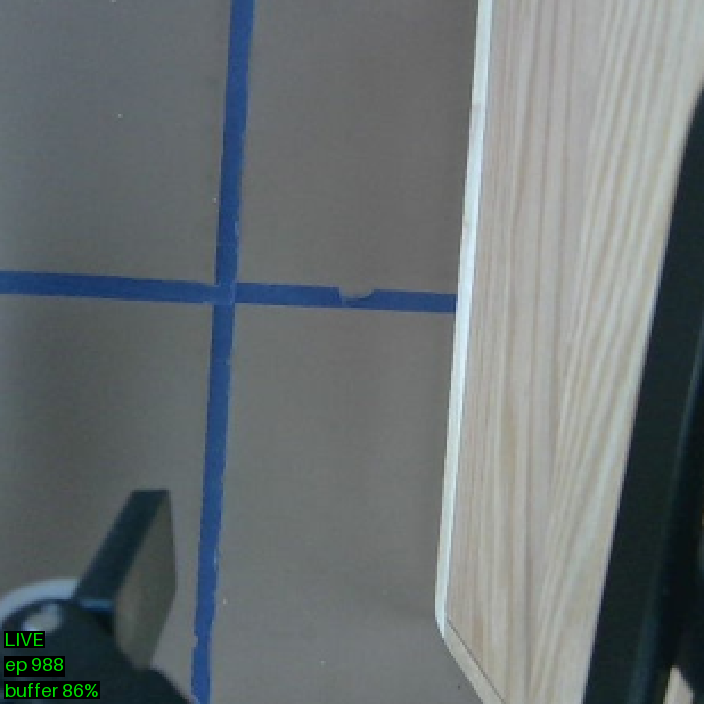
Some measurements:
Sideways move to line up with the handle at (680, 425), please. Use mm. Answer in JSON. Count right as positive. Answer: {"right_mm": 39}
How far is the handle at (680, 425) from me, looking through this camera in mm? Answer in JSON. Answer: {"answer_mm": 110}
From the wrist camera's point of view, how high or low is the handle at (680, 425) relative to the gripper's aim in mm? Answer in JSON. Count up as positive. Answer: {"up_mm": 34}
